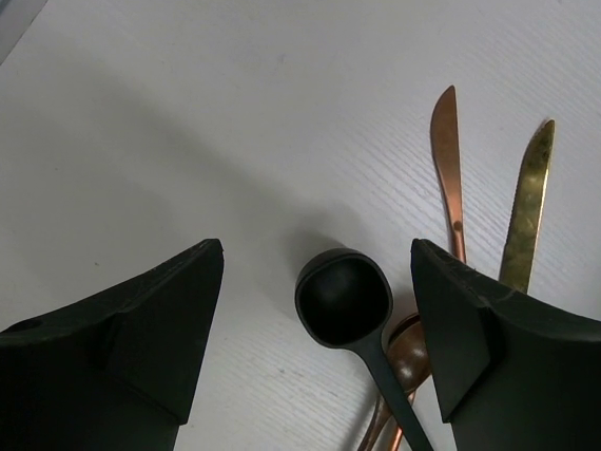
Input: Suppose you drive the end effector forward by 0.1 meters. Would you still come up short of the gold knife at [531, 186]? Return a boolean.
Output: false
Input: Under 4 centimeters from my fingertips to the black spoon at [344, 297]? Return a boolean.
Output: false
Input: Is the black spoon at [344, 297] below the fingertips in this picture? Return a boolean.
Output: True.
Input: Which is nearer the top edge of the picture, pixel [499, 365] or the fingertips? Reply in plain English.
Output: The fingertips are closer to the top edge than pixel [499, 365].
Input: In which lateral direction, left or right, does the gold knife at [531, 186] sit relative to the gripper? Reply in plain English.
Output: To line up with the gold knife at [531, 186], the gripper must shift right.
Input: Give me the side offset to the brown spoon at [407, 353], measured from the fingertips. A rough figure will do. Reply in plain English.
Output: The arm's lateral step to align the jaws with the brown spoon at [407, 353] is 2 inches to the right.
